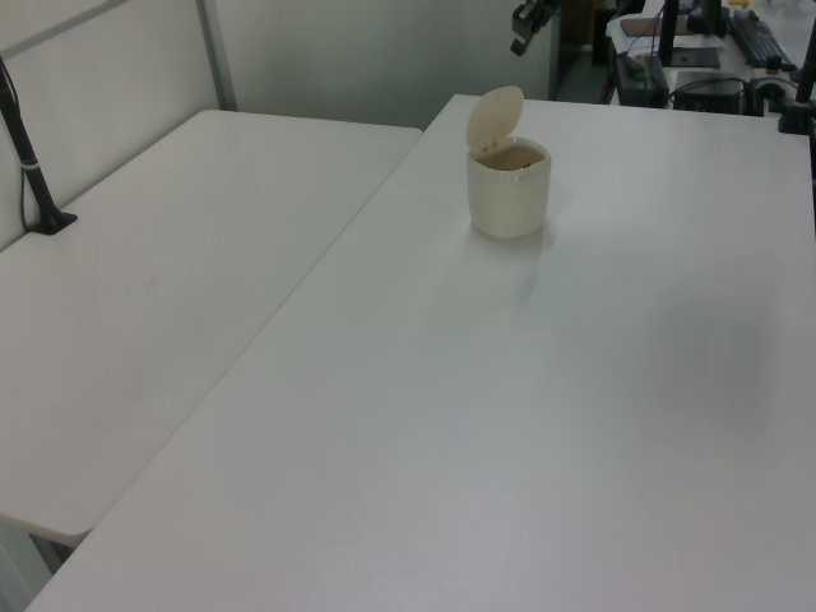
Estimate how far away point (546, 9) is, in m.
1.12
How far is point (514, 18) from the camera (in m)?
1.12
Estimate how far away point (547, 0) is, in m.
1.12
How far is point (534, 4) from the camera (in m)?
1.11
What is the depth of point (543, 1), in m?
1.11
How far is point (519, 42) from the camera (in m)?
1.19
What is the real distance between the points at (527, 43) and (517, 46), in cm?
1.6
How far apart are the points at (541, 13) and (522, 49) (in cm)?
7.5
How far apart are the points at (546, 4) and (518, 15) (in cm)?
4.8
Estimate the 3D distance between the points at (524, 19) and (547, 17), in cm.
6.9
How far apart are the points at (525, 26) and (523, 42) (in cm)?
7.2
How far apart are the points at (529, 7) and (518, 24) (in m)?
0.03
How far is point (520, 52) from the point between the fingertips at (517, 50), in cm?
1.3
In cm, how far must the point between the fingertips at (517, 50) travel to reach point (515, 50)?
1.6
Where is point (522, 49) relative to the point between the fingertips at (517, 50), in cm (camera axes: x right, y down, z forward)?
0.6, 0.3, -1.5
